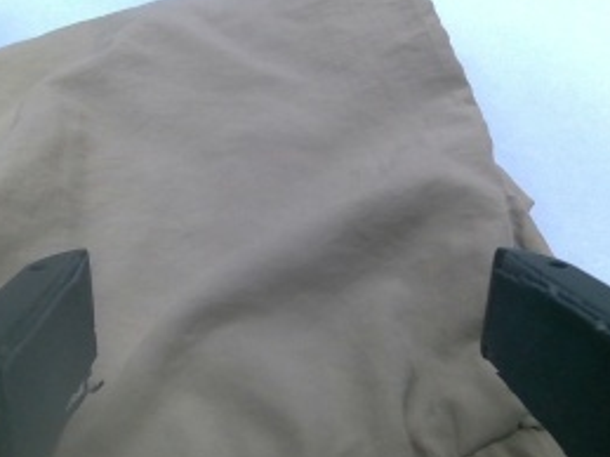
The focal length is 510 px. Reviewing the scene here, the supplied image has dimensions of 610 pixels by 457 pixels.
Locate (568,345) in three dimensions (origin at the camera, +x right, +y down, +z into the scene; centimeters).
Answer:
(3.8, 1.7, 7.9)

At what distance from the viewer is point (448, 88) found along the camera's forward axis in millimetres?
204

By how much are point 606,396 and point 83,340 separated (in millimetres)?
79

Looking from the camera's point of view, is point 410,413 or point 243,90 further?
point 243,90

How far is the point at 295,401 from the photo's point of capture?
0.12m

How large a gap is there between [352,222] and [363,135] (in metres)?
0.04

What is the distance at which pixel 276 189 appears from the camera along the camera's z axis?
176 mm

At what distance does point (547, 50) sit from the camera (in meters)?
0.26

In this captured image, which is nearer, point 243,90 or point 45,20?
point 243,90

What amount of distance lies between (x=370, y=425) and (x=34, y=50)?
202 mm

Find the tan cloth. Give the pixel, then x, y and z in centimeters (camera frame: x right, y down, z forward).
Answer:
[239,140], at (-2.4, -3.2, 18.6)

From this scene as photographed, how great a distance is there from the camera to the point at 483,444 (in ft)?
0.40

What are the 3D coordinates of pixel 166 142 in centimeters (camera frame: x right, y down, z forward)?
(-5.1, -3.1, 18.4)

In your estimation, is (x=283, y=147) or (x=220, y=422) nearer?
(x=220, y=422)

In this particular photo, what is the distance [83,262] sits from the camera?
0.283 ft

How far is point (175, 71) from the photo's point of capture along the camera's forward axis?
0.662 ft

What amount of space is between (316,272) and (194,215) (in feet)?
0.15

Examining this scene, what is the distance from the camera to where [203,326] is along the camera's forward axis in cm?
13.9
